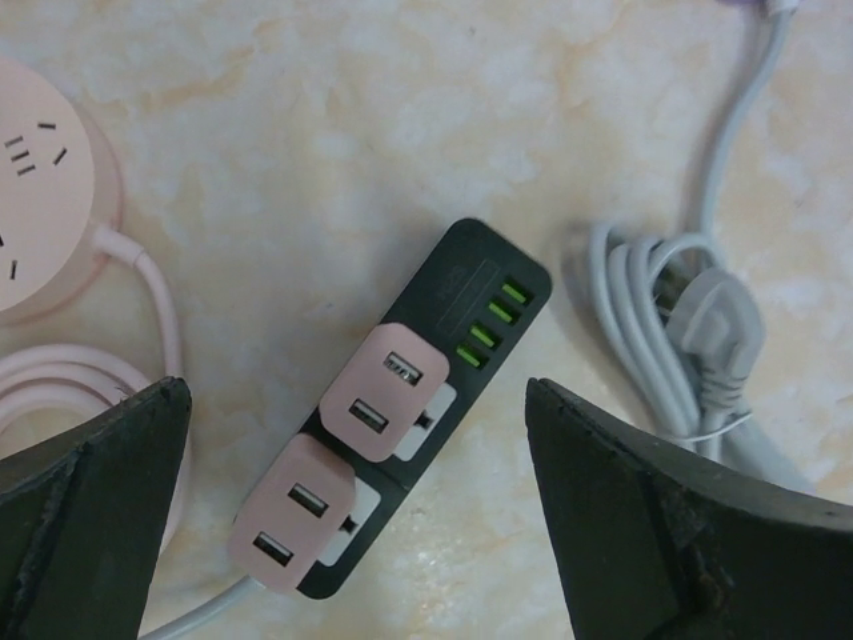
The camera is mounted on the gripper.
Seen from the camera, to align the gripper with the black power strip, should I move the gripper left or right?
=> Right.
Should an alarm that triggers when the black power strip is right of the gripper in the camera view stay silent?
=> No.
